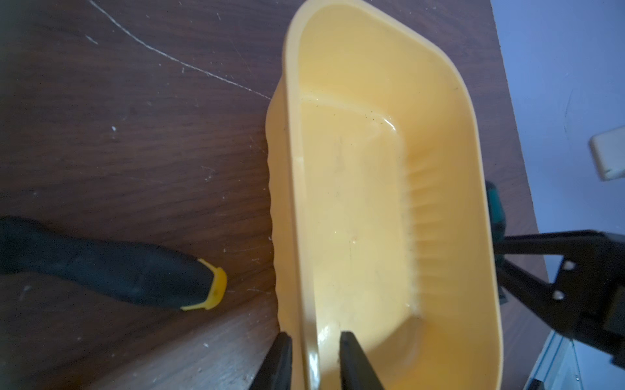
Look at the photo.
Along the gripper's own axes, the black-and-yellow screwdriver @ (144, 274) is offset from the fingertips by 7.2 cm left, 2.3 cm up and 1.0 cm forward.
